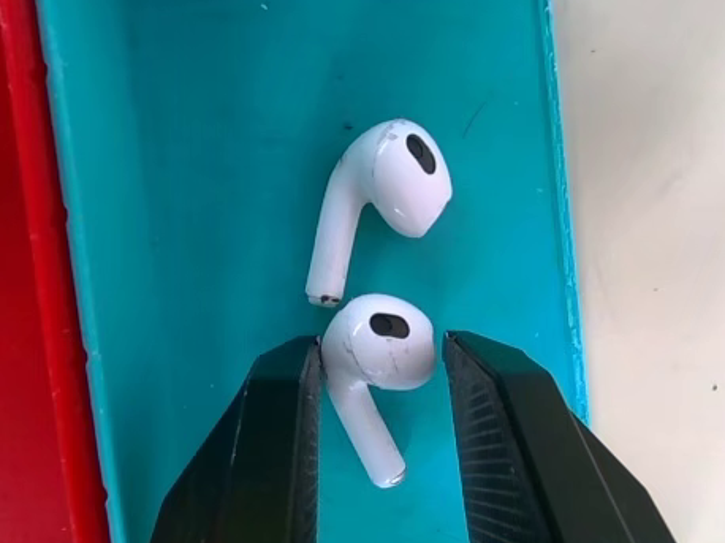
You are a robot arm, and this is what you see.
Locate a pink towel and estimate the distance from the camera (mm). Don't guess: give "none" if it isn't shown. none
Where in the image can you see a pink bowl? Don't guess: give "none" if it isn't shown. none
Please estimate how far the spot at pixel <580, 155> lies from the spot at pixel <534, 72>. roughly 19 mm
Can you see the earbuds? yes
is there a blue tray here yes
